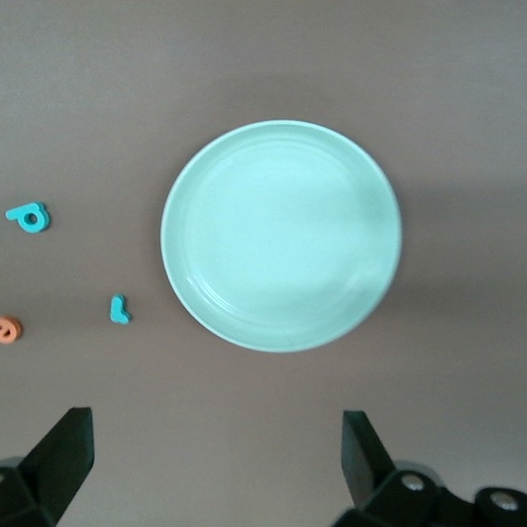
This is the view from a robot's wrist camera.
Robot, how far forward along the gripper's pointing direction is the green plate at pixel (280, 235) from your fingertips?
21.8 centimeters.
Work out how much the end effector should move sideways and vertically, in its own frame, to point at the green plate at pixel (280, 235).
4.0 centimeters right / 6.1 centimeters up.
